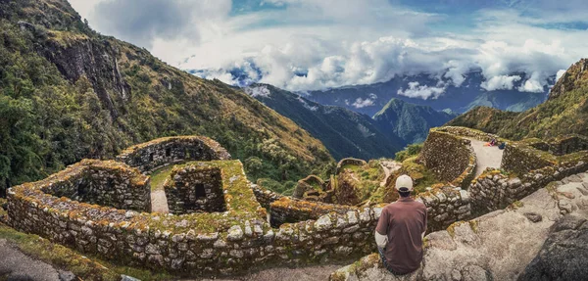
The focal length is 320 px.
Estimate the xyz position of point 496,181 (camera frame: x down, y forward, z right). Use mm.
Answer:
(1302, 10039, 6400)

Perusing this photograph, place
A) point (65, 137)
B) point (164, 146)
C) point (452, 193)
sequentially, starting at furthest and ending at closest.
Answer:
point (65, 137) → point (164, 146) → point (452, 193)

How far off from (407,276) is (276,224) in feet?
16.7

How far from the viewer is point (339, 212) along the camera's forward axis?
8648mm

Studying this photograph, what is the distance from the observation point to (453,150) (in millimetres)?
21688

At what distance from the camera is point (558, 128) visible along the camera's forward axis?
203 ft

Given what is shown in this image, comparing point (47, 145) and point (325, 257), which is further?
point (47, 145)

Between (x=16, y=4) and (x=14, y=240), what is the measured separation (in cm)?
10136

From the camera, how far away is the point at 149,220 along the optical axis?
25.0 ft

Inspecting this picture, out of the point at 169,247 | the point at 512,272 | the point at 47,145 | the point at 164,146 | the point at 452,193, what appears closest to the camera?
the point at 512,272

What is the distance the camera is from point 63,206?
820 centimetres

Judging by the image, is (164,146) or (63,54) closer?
(164,146)

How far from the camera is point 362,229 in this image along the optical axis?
25.8ft

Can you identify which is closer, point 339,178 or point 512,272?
point 512,272

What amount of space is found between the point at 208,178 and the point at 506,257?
31.7ft

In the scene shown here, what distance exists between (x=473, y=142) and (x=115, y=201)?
2616cm

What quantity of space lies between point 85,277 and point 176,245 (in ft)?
5.96

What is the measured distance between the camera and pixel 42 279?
18.1 feet

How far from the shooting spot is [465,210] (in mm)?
8711

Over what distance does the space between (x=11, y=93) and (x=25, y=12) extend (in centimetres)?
6975

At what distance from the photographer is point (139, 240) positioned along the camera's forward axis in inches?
289

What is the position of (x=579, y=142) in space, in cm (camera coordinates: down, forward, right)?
(12, 1872, 1684)

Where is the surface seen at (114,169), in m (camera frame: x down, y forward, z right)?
(1.09, 11.75, -6.66)
